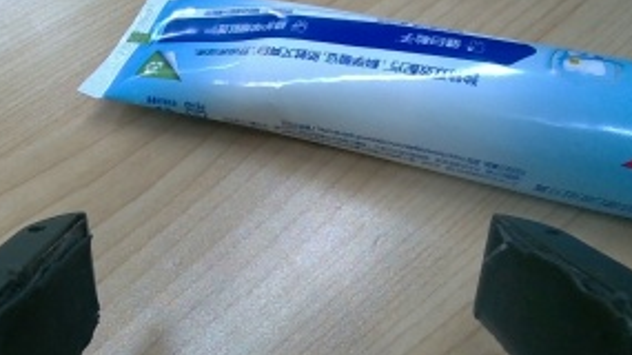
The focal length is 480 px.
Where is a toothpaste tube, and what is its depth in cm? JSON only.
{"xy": [582, 129], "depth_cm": 11.4}
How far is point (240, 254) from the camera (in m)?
0.136
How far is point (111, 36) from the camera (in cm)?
17.4
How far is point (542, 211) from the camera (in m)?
0.139
